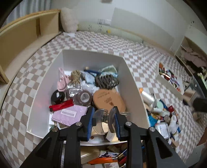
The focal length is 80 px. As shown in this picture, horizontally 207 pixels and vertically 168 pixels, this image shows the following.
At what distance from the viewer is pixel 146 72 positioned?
0.475 meters

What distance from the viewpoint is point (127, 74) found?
10.87 inches

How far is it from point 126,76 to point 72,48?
16.56 inches

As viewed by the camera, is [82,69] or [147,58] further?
[147,58]

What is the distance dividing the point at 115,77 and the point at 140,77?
18.3 centimetres

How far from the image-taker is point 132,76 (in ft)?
0.807

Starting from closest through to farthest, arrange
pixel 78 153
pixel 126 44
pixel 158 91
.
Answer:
1. pixel 78 153
2. pixel 158 91
3. pixel 126 44

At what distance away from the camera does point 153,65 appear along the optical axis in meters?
0.563

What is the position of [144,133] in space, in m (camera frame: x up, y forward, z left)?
(-0.046, 0.065, -0.043)

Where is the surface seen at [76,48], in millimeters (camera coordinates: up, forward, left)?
(278, 475, 183)

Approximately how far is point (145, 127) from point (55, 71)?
32.4 cm

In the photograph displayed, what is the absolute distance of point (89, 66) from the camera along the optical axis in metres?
0.346

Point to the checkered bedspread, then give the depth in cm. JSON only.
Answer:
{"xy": [106, 42], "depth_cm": 63.9}

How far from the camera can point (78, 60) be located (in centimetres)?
31.4

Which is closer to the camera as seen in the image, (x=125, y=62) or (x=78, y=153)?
(x=78, y=153)

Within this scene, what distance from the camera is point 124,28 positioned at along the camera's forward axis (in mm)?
840

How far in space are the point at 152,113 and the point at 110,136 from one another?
0.223 m

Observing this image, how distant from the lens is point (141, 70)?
18.58 inches
